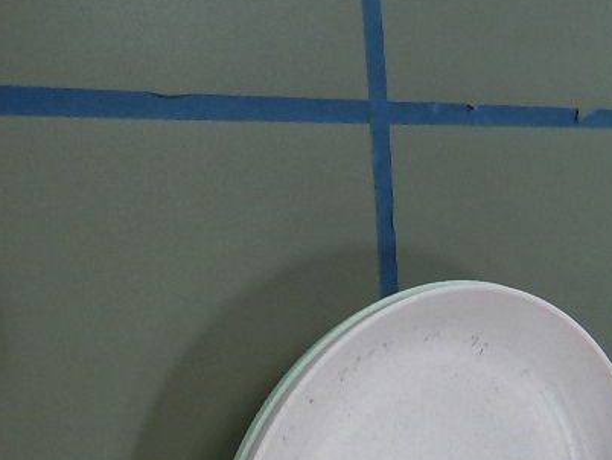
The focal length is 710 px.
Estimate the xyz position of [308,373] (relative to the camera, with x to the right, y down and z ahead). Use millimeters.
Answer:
(1, 51, 250)

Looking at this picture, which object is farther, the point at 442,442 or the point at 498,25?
the point at 498,25

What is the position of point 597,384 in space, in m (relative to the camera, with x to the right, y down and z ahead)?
(0.134, 0.071, 0.328)

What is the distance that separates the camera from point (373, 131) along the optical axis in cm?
31.1

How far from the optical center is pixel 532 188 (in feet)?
1.170

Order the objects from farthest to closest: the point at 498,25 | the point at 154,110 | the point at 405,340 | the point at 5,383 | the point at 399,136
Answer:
the point at 498,25 > the point at 399,136 > the point at 405,340 > the point at 154,110 > the point at 5,383

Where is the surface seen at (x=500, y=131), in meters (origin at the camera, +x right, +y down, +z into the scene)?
(0.092, -0.046, 0.347)

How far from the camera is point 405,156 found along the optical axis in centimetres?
31.9

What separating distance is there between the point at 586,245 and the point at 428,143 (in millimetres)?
113

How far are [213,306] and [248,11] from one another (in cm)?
11.6

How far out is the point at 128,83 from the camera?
10.15 inches

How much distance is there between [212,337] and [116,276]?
0.044 meters

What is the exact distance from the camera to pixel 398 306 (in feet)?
0.886

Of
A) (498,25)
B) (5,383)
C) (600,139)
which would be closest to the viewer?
(5,383)

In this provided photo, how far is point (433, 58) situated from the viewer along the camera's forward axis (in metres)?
0.328

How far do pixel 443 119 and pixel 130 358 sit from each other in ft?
0.580

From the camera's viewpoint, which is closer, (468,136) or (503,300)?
(503,300)

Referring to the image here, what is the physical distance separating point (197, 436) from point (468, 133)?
0.185m

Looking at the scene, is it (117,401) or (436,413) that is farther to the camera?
(436,413)

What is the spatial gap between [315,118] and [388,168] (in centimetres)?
4.1

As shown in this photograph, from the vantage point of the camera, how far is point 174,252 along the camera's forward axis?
0.862ft

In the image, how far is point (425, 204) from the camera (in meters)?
0.323

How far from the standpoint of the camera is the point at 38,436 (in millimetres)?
235
